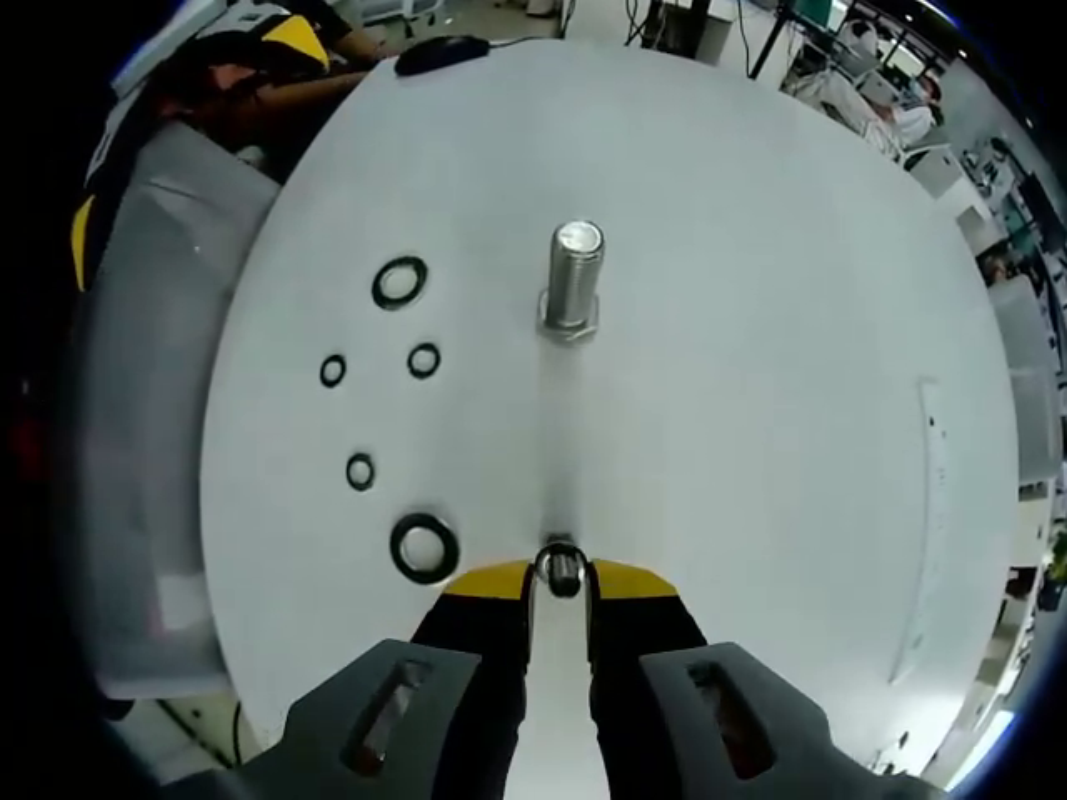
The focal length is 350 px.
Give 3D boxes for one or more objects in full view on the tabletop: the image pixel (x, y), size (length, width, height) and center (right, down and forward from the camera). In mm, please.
silver metal bolt: [569, 307]; [25, 24, 66]; [16, -43, 142] mm

